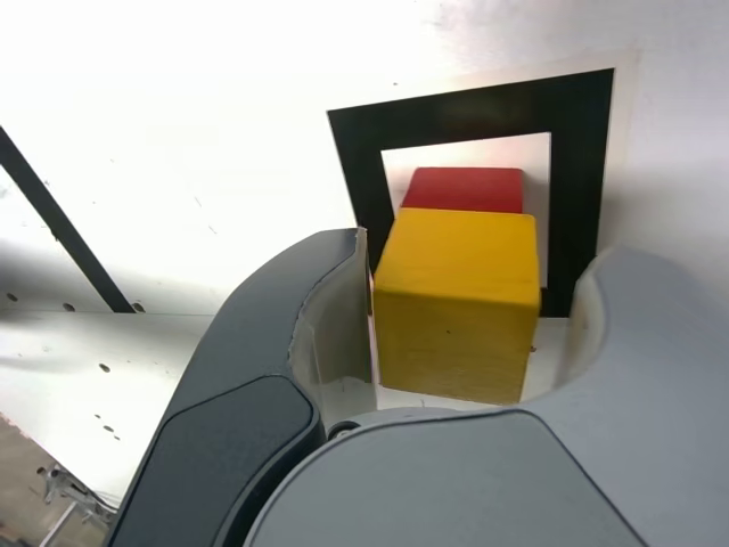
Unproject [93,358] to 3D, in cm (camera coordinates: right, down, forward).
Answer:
(-21.0, 6.6, 34.7)

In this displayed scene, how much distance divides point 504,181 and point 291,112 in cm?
8.5

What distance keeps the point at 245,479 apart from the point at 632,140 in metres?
0.156

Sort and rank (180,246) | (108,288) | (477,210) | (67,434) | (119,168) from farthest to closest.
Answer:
(67,434) → (108,288) → (180,246) → (119,168) → (477,210)

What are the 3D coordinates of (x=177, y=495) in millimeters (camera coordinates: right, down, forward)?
(-25, 30, 60)

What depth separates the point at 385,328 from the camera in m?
0.118

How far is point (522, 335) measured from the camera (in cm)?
10.8

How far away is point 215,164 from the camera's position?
199mm

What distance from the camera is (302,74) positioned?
163 millimetres

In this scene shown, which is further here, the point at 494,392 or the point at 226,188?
the point at 226,188

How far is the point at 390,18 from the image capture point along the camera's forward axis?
14.4 cm

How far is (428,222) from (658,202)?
92mm

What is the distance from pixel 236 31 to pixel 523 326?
5.55 inches

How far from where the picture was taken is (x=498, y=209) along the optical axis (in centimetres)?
14.3

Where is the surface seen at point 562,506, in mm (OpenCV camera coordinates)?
(23, 26, 50)

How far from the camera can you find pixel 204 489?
61mm

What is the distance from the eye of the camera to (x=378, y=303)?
0.114 metres

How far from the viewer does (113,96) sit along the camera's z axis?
0.190m

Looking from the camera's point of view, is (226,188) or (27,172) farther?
(27,172)

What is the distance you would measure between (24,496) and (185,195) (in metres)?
3.887

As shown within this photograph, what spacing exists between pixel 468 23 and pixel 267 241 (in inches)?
5.11

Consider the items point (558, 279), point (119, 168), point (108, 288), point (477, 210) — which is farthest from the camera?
point (108, 288)
